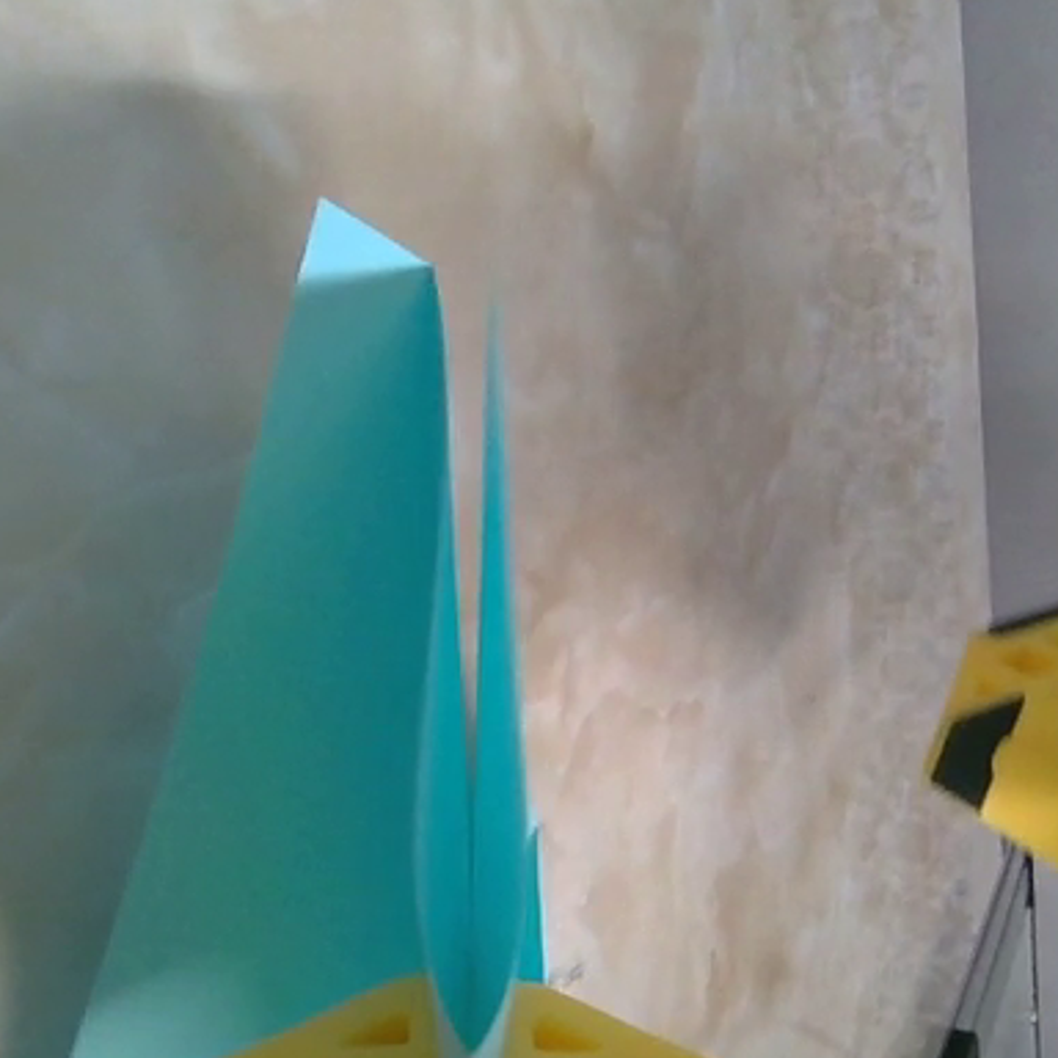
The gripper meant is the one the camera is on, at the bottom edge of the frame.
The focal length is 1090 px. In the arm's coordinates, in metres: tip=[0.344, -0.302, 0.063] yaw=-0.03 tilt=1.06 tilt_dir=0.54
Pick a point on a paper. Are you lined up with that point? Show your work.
Paper: at (332, 855)
Where the gripper would land if it went straight down: (136, 966)
Gap right in the image ~ 0.021 m
Gap up in the image ~ 0.011 m
Image right, in the arm's axes = (cos(yaw), sin(yaw)) = (cos(-0.03), sin(-0.03)) = (1.000, -0.030)
Image up, in the arm's axes = (-sin(yaw), cos(yaw)) = (0.030, 1.000)
Move = gap right * image right + gap up * image up = 0.021 * (1.000, -0.030) + 0.011 * (0.030, 1.000) = (0.021, 0.010) m
Target = tip + move = (0.344, -0.302) + (0.021, 0.010) = (0.365, -0.292) m
Distance to move = sqrt(0.021**2 + 0.010**2) = 0.023 m
Lined up (within 0.02 m)? 0.023 >= 0.02, so no
